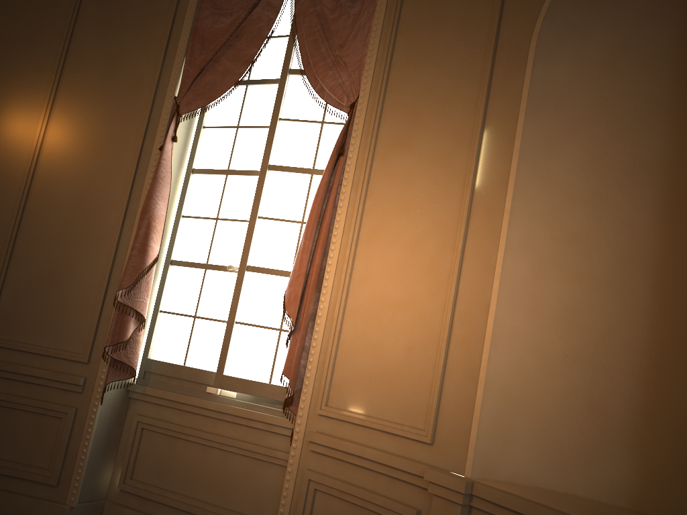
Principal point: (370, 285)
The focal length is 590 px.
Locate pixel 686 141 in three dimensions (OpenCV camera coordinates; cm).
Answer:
(123, -56, 232)

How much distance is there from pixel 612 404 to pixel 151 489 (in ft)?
8.66

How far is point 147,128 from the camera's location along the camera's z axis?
12.3 feet

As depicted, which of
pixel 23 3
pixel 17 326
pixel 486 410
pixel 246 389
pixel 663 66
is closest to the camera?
pixel 486 410

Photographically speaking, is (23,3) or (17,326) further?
(23,3)

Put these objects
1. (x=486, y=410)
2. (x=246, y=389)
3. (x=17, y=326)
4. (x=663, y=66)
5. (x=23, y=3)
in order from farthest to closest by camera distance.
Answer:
(x=23, y=3)
(x=17, y=326)
(x=246, y=389)
(x=663, y=66)
(x=486, y=410)

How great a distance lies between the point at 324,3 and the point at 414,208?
5.21 ft

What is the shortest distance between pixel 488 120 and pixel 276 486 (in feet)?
7.13

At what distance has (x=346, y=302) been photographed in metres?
2.95

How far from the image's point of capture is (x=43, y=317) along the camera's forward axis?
3.61m

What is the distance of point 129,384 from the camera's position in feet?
12.1

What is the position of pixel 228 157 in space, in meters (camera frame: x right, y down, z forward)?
(-0.92, -0.82, 3.83)

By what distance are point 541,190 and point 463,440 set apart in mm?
1064

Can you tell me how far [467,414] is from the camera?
7.62ft

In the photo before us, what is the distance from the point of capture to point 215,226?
12.3 ft

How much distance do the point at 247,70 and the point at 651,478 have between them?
3081 mm

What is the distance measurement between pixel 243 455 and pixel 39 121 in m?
2.47

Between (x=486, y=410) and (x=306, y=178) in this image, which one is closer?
(x=486, y=410)

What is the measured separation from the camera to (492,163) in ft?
8.31

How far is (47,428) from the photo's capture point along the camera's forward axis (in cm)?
349

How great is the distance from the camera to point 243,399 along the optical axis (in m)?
3.40

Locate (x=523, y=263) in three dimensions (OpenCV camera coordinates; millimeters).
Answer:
(617, -85, 2407)

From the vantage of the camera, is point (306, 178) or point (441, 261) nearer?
point (441, 261)
